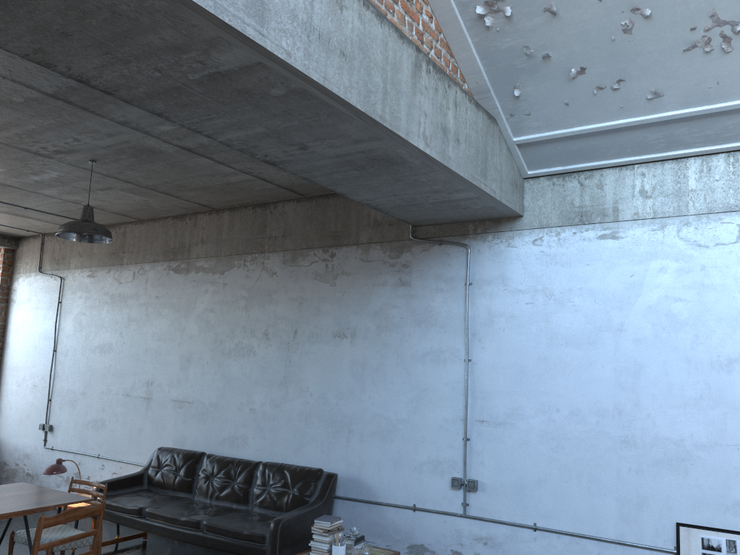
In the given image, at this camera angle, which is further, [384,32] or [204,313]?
[204,313]

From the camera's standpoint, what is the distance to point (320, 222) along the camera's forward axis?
695 centimetres

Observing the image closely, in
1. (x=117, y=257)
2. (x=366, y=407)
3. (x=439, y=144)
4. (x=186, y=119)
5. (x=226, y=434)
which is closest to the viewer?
(x=186, y=119)

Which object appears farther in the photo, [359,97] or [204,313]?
[204,313]

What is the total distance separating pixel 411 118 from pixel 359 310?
2.88 metres

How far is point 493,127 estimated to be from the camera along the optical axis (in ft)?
17.0

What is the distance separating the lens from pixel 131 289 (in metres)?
8.51

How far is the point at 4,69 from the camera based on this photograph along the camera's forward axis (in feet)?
13.9

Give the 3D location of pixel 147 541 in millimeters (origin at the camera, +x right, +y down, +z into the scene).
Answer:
(-2514, 2988, 7249)

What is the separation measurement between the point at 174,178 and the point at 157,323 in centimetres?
231

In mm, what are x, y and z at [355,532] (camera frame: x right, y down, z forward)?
(-130, 2234, 5605)

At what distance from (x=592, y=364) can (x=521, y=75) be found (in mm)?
2368

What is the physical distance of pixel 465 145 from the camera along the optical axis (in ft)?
15.4

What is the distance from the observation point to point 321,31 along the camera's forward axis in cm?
322

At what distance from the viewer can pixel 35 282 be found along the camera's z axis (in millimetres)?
9763

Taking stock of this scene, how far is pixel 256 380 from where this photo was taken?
23.4 ft

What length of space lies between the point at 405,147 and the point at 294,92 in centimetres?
99

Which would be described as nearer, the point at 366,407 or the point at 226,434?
the point at 366,407

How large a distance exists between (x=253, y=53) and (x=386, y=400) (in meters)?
4.03

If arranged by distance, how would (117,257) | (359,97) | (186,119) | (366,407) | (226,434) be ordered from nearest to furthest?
(359,97), (186,119), (366,407), (226,434), (117,257)

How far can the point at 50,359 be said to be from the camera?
30.4 feet

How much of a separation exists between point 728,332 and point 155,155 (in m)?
5.01

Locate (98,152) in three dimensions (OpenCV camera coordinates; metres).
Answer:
(-2.49, -1.14, 5.87)
